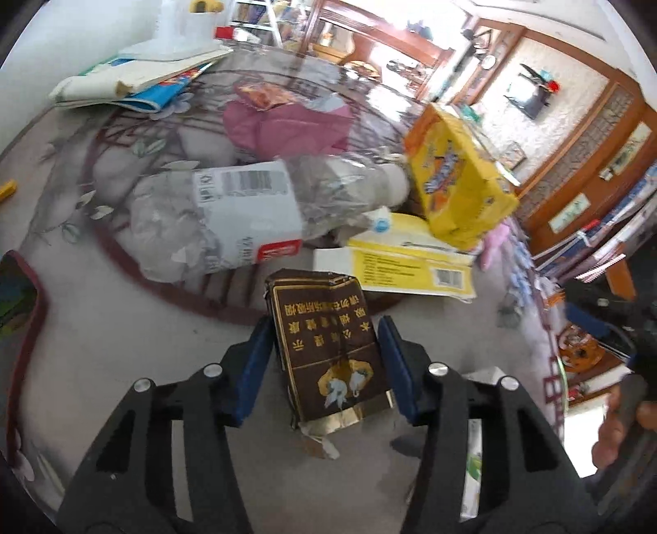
Query: What is the Euclidean distance between the surface at (520, 374) and the surface at (523, 141), in cm? Write numbers in words.
Result: Three hundred thirteen centimetres.
Query: Straight-line distance, the surface at (514, 331) to the surface at (251, 224), in cm? Write numbers in words.
Result: Twenty-nine centimetres.
Query: Judge whether the surface at (251, 224) lies more than 5 centimetres away from the camera.
Result: Yes.
